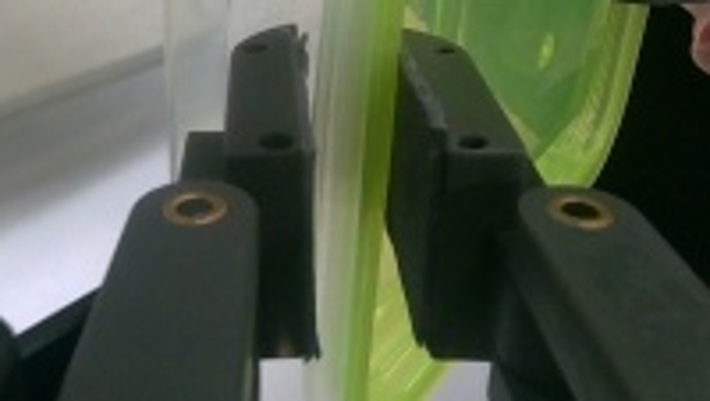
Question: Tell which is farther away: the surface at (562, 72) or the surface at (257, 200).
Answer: the surface at (562, 72)

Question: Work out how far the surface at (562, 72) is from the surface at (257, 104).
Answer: approx. 0.137 metres

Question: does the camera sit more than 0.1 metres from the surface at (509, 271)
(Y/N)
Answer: N

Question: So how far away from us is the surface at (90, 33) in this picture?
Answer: approx. 0.372 metres

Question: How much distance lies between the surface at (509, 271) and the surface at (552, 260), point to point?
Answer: approx. 0.012 metres

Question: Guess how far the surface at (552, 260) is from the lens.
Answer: approx. 0.071 metres

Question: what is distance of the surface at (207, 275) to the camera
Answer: approx. 0.066 metres

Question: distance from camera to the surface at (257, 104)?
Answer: approx. 0.091 metres

